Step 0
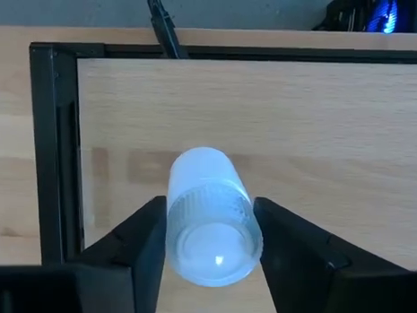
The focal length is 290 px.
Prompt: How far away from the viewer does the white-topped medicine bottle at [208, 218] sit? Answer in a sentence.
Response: It's 94 mm away.

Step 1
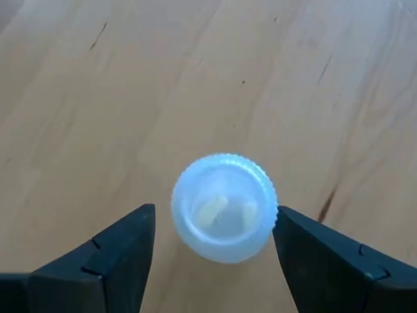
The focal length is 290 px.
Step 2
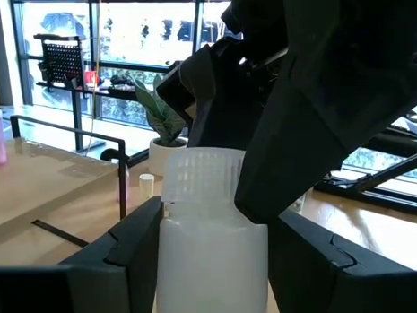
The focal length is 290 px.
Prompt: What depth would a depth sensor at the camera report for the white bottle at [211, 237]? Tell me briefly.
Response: 81 mm.

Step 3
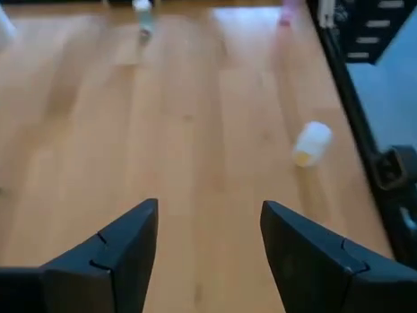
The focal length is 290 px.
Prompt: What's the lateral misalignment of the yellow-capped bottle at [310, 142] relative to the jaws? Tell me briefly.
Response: 144 mm to the right or so.

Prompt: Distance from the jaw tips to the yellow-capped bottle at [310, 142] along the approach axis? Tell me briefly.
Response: 248 mm or so.

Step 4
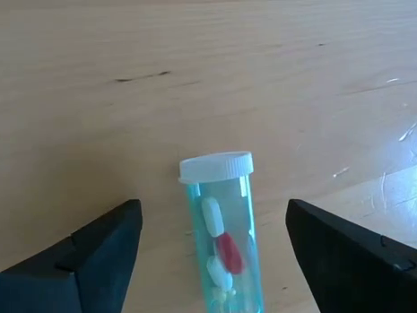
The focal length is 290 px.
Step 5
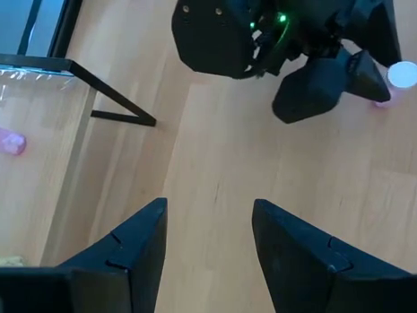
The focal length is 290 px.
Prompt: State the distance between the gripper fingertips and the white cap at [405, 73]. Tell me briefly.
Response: Close to 272 mm.

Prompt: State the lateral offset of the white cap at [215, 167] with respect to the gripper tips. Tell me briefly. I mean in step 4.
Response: Close to 1 mm to the right.

